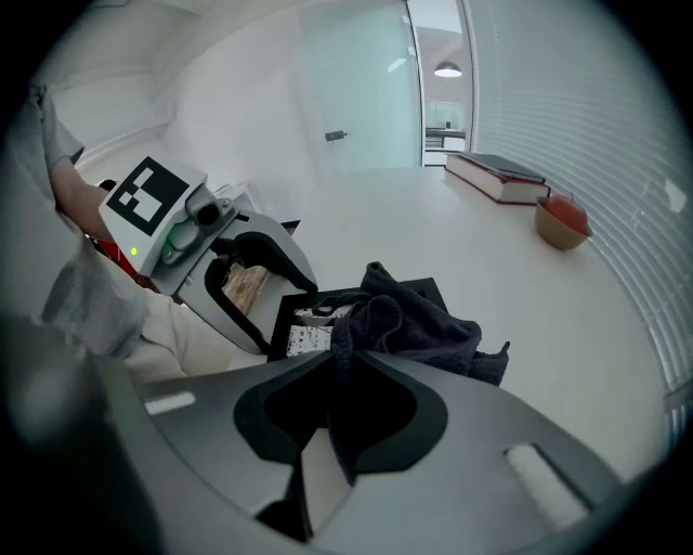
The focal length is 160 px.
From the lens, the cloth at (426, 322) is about twelve centimetres away.
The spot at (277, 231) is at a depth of sixteen centimetres.
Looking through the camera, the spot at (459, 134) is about one hundred forty centimetres away.
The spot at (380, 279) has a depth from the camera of thirteen centimetres.
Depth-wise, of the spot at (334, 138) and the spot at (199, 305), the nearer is the spot at (199, 305).
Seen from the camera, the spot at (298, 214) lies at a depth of two hundred three centimetres.
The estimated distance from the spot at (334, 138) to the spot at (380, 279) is one hundred eighty-three centimetres.
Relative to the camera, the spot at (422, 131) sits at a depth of one hundred twenty-six centimetres.
